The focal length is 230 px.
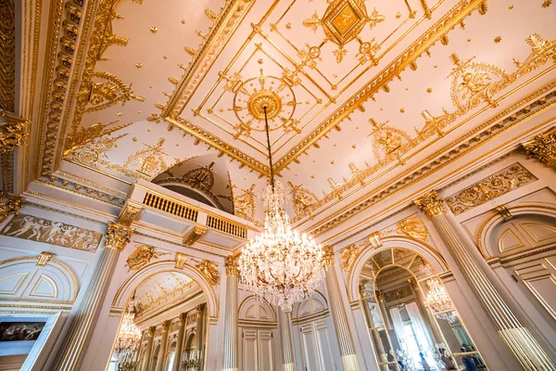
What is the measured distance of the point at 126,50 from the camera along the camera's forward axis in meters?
4.58

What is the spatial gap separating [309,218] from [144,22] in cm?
667

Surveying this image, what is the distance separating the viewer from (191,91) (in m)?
5.63

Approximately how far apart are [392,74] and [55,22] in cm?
617

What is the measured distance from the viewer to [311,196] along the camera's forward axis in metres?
8.19

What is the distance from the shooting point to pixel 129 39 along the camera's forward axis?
4480mm

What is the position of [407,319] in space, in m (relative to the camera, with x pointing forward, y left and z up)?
(6.78, -3.77, -3.90)

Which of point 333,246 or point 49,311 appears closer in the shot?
point 49,311

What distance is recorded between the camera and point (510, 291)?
424 cm

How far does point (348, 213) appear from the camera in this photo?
701 cm

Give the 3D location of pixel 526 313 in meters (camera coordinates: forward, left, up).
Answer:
(4.01, -4.29, -2.20)

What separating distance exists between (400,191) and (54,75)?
7.37m

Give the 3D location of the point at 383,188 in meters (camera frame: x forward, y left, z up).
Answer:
(6.32, -2.86, -0.09)

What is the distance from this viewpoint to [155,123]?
6.03 metres

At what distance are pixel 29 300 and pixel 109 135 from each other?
3.65 metres

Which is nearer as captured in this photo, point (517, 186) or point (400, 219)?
point (517, 186)

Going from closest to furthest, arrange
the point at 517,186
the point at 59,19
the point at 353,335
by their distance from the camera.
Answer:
the point at 59,19 → the point at 517,186 → the point at 353,335

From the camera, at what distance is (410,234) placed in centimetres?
591

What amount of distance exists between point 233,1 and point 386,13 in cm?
314

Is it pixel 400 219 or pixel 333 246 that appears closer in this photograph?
pixel 400 219

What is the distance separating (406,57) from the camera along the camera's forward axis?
5348 millimetres

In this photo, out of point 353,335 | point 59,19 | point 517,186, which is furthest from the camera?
point 353,335

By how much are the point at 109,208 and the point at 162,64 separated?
3.68 meters
